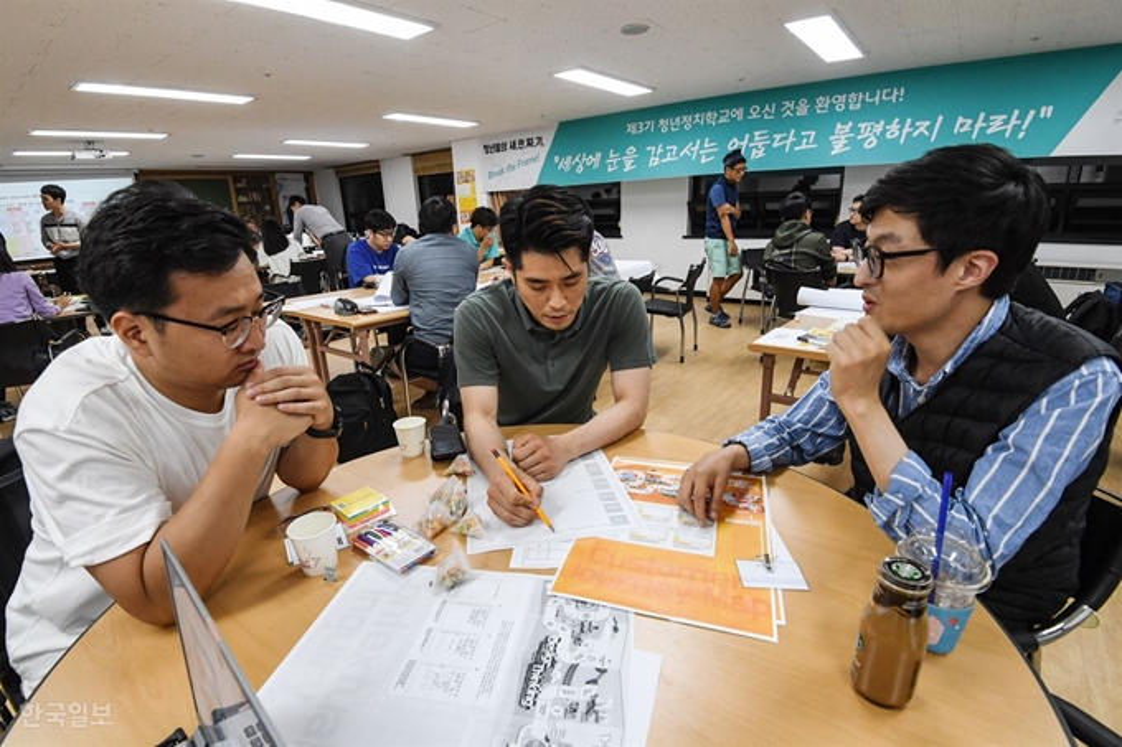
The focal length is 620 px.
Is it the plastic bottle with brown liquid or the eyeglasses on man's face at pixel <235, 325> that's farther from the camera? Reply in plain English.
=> Of the plastic bottle with brown liquid and the eyeglasses on man's face at pixel <235, 325>, the one farther from the camera is the eyeglasses on man's face.
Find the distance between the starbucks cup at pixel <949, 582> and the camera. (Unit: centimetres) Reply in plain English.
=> Measured from the camera, the starbucks cup at pixel <949, 582> is 60.5 centimetres away.
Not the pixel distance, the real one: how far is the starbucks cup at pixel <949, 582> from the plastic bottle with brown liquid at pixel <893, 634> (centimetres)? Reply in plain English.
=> From the starbucks cup at pixel <949, 582> to the plastic bottle with brown liquid at pixel <893, 634> it is 11.3 centimetres.
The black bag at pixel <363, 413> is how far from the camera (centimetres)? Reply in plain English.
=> Seen from the camera, the black bag at pixel <363, 413> lies at a depth of 172.4 centimetres.
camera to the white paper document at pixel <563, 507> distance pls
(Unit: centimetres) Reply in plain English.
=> Measured from the camera, the white paper document at pixel <563, 507> is 87.0 centimetres away.
